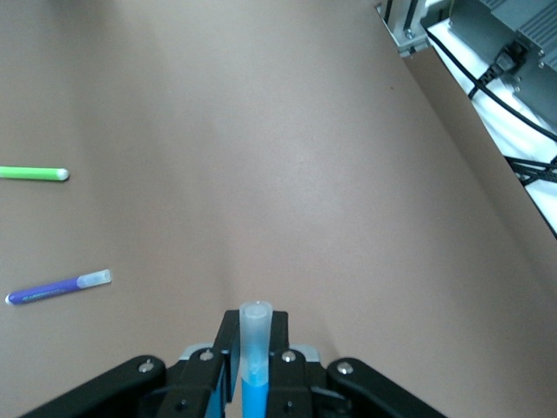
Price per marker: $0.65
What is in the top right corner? It is a grey electronic device with black cables and a plug.
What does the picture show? A black robot gripper holds a light blue marker-like object above a plain brownish surface, with a green and a purple-blue marker at the left and some electronics with black cables at the top right.
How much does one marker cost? One marker costs $0.65.
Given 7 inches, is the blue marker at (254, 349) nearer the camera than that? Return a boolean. True
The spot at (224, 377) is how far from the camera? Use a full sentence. Measured from the camera, the spot at (224, 377) is 4.7 inches away.
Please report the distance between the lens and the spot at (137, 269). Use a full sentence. The depth of the spot at (137, 269) is 16.0 inches.
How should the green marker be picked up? Grip it gently across the middle of its barrel, with the fingers on either side.
